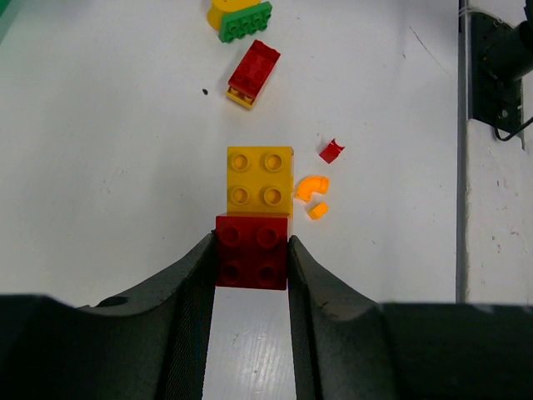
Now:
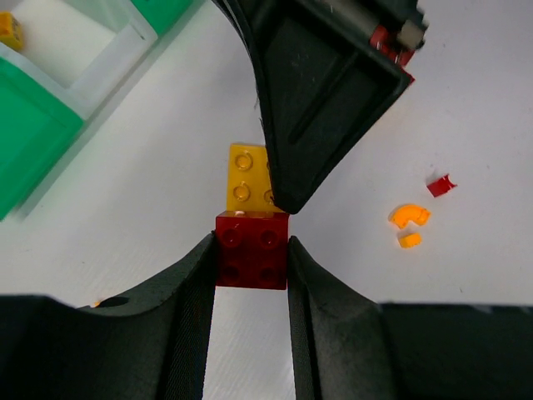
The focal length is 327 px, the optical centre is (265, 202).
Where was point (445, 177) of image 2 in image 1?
[332, 142]
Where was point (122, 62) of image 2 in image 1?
out of view
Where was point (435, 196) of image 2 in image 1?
[328, 162]
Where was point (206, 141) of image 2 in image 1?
[74, 165]
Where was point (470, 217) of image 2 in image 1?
[364, 174]
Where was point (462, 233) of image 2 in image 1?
[361, 190]
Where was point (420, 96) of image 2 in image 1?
[289, 69]
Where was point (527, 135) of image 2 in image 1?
[387, 88]
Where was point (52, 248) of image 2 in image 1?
out of view
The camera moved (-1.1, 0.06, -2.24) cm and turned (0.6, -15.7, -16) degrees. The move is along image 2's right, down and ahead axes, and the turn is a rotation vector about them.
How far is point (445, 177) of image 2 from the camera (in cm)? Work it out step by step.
Same point in image 1: (332, 142)
Lens distortion: small
Without the rotation = (332, 142) rotated by (-0.6, 15.7, 16) degrees = (448, 176)
Disparity in x = 448 - 445 = 3 px, too small to triangulate
Estimated depth ~ 34.4 cm
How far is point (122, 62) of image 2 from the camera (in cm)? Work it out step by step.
Same point in image 1: out of view, so can't triangulate
Estimated depth ~ 33.2 cm
